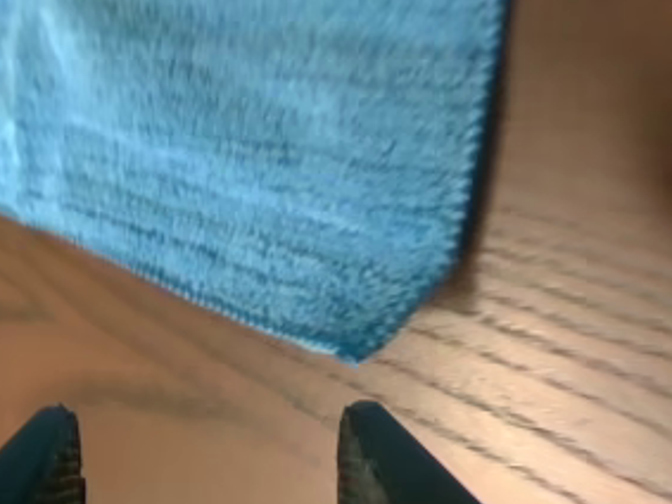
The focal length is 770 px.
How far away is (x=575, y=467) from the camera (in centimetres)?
14.0

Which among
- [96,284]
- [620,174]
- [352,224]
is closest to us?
[620,174]

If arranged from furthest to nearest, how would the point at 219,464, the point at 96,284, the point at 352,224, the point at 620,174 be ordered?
1. the point at 96,284
2. the point at 219,464
3. the point at 352,224
4. the point at 620,174

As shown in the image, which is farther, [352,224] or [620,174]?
[352,224]

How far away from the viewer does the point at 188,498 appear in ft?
0.673

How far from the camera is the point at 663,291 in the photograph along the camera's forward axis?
127 millimetres

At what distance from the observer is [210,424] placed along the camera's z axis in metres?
0.196

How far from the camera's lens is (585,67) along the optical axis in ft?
0.421

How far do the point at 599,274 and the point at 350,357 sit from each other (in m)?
0.053

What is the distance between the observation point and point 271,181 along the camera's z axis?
0.550ft

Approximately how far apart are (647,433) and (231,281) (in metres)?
0.088

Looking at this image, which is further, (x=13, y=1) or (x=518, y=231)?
(x=13, y=1)

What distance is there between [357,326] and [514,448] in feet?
0.114

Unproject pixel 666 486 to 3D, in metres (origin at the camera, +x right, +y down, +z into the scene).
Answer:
(0.049, 0.035, 0.132)

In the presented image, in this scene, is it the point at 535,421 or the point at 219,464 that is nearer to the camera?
the point at 535,421

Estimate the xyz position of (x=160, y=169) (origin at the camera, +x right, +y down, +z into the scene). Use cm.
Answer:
(-4.5, -2.1, 19.1)

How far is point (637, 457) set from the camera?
13.3cm

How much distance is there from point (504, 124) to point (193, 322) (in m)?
0.095

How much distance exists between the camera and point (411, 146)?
14.5 centimetres

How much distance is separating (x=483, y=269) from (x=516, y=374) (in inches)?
0.74

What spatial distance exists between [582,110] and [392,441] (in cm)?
7.1

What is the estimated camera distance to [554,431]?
141mm

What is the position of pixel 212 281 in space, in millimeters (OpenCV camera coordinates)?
(-30, 7, 183)
